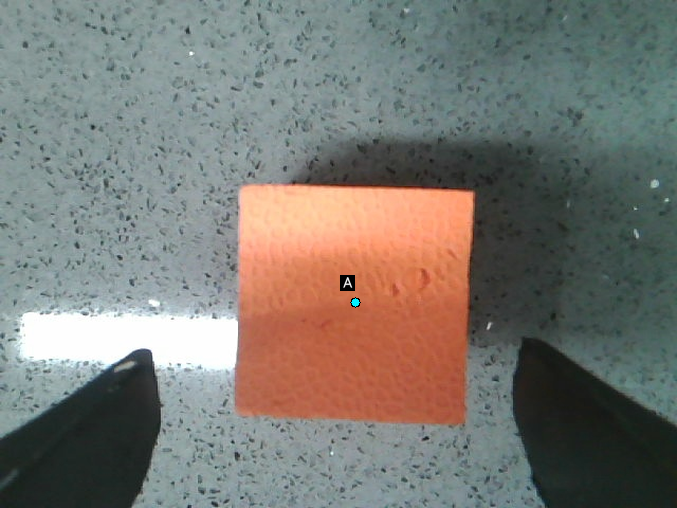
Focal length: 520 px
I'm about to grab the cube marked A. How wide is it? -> 5.9cm
